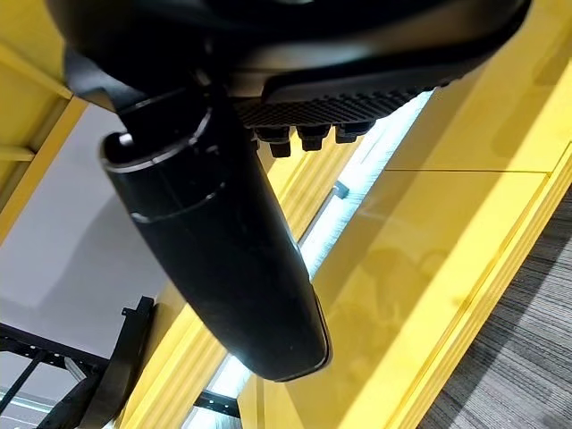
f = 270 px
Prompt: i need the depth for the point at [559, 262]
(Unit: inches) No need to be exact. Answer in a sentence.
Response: Measured from the camera, the point at [559, 262] is 21 in away.

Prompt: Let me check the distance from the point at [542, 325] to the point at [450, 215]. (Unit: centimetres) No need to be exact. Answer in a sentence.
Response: Measured point to point, the point at [542, 325] and the point at [450, 215] are 27 cm apart.

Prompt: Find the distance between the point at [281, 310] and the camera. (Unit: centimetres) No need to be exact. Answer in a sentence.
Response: Relative to the camera, the point at [281, 310] sits at a depth of 6 cm.

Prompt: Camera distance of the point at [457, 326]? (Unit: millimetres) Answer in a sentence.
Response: The point at [457, 326] sits 380 mm from the camera.

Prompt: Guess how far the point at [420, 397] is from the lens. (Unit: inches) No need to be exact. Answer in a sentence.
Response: From where the picture was taken, the point at [420, 397] is about 14 in away.

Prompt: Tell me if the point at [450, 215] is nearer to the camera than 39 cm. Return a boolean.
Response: False

